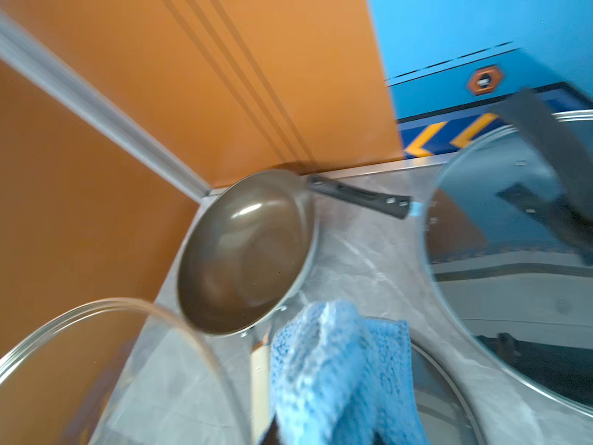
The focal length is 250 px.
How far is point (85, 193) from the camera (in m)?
0.549
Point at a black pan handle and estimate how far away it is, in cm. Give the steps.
Location: (390, 204)
Edge pixels: (306, 184), (409, 208)
Size in pixels = sqrt((409 - 306)^2 + (208 - 184)^2) = 106 px
True size: about 16.2 cm
Distance = focal length * true size / size in pixels = 250 * 16.2 / 106 = 38.2 cm
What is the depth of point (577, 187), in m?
0.218
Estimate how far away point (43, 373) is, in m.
0.474
